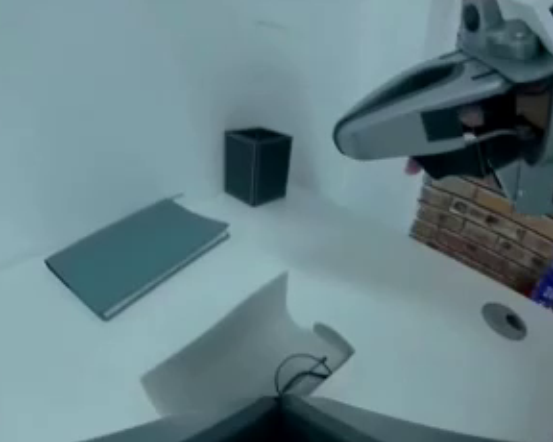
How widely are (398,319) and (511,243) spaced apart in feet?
2.801

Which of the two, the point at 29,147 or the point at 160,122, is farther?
the point at 160,122

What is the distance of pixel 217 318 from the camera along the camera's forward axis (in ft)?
0.981

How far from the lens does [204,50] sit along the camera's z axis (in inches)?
17.75

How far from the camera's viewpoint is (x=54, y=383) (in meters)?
0.202

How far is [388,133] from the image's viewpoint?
0.151 m

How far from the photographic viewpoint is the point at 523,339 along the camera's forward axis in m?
0.301

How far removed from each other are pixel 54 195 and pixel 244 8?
0.437 metres

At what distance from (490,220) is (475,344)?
2.614 ft

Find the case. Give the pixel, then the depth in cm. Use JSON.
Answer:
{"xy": [231, 350], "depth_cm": 26.4}

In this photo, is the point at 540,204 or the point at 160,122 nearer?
the point at 540,204

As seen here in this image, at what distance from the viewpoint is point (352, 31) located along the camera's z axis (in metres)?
0.689

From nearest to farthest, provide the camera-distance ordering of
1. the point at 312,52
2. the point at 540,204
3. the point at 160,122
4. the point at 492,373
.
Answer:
the point at 540,204, the point at 492,373, the point at 160,122, the point at 312,52

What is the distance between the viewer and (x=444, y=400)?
8.89 inches

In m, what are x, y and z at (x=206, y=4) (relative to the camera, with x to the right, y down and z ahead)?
(-0.112, -0.353, 0.418)

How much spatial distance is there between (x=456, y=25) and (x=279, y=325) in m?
1.039

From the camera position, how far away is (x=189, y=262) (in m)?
0.372

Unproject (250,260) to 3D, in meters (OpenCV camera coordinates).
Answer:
(-0.036, 0.054, 0.399)
